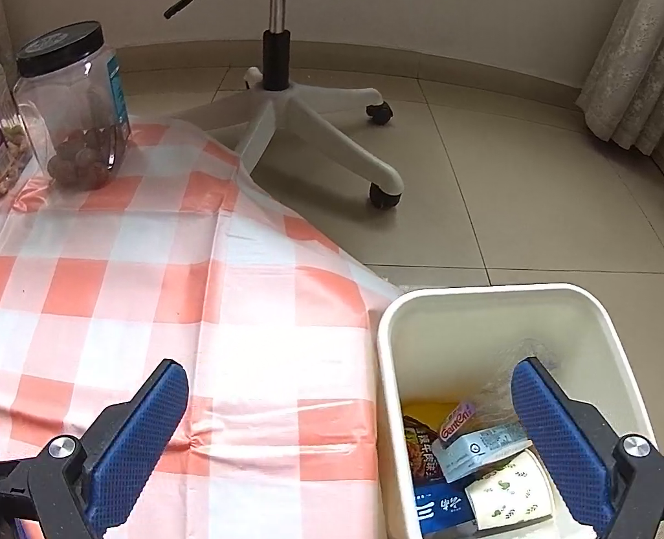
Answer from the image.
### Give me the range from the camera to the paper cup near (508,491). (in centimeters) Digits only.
33.4

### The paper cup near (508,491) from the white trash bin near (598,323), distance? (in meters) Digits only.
0.193

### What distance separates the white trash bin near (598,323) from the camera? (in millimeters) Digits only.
309

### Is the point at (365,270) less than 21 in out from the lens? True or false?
true

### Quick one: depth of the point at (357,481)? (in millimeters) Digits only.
224

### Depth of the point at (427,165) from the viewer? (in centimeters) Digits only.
85.4

